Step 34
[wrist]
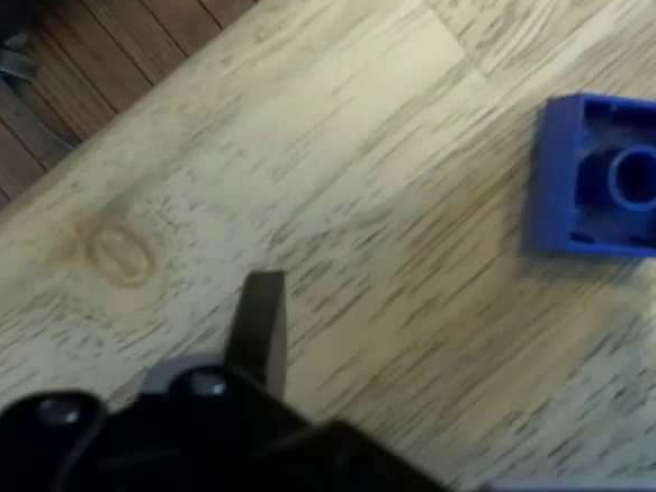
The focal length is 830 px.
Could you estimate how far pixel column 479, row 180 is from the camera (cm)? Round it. 18
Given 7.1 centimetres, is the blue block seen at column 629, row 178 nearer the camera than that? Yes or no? No.
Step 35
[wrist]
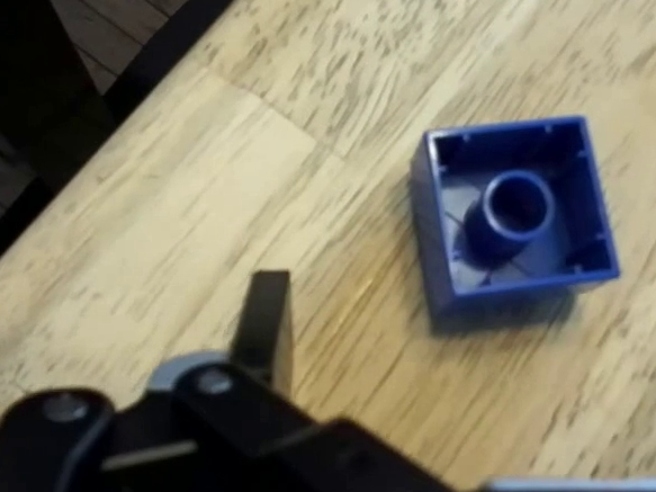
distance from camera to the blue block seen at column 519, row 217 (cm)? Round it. 16
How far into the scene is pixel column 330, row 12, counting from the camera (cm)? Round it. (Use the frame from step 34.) 18
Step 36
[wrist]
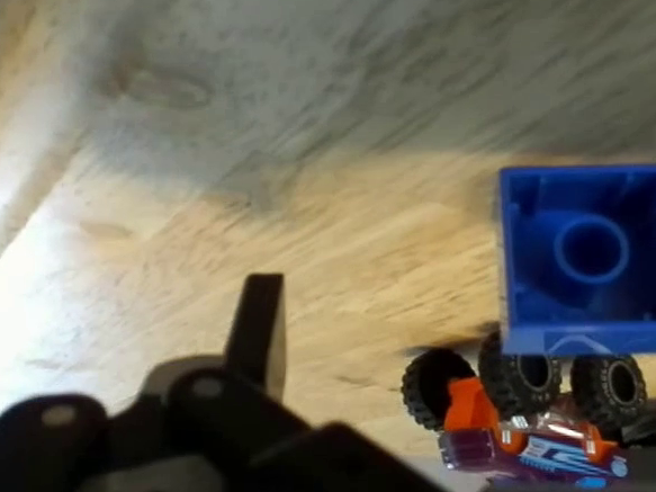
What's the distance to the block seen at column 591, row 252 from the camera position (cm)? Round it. 15
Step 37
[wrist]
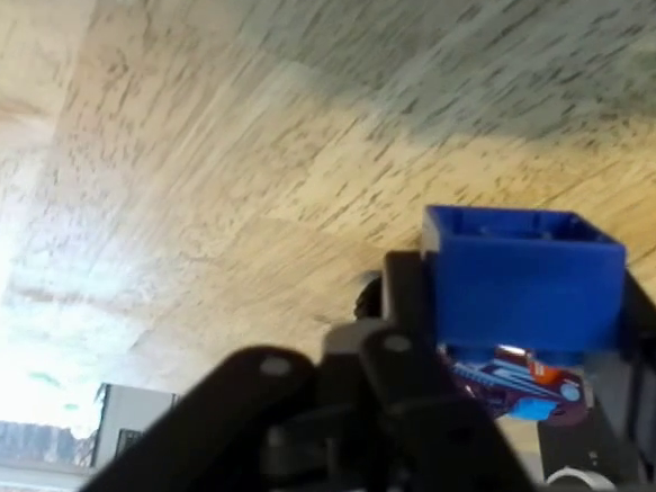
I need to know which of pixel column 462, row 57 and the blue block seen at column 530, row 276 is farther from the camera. pixel column 462, row 57
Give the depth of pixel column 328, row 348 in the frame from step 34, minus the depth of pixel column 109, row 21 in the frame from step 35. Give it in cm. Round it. -94
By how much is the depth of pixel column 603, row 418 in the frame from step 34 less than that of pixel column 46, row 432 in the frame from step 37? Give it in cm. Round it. 138
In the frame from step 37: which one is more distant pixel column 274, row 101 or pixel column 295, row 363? pixel column 274, row 101
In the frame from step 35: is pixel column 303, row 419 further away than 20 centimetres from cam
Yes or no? No.
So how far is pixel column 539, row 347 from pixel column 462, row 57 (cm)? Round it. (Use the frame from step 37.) 7
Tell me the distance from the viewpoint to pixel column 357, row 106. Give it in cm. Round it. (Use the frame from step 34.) 18
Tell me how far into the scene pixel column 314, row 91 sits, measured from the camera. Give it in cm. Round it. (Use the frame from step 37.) 19
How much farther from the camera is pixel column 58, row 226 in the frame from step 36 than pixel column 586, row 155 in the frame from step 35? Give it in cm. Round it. 4
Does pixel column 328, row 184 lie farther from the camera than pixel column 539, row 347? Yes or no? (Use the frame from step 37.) Yes.
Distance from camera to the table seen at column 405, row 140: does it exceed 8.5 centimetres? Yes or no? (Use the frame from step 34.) Yes.
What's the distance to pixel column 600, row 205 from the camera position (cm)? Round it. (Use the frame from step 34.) 17
